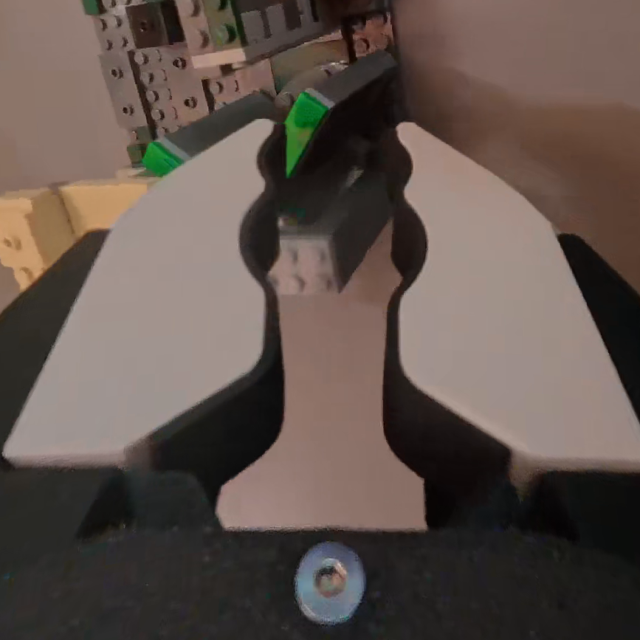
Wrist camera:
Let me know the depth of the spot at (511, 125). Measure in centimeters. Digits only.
19

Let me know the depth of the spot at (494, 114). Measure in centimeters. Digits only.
19

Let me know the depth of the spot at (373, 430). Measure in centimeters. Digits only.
30

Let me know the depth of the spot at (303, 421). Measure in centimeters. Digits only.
32

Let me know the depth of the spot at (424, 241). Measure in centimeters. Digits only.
9

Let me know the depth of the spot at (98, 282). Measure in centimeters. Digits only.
9

